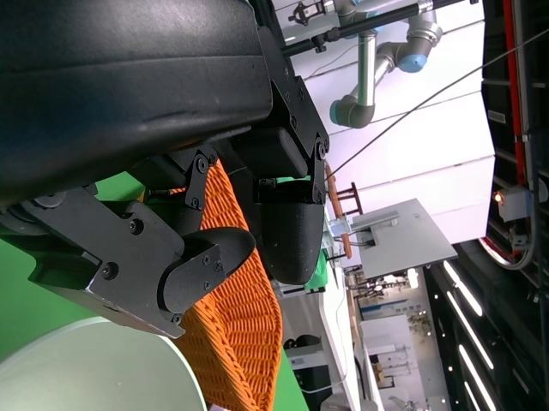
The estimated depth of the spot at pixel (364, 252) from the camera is 146 centimeters.
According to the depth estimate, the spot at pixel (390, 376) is 543 centimeters from the camera.
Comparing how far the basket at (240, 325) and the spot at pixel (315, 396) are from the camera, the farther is the spot at pixel (315, 396).
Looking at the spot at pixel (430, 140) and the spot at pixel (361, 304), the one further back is the spot at pixel (361, 304).
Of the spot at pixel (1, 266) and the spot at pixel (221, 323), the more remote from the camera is the spot at pixel (221, 323).
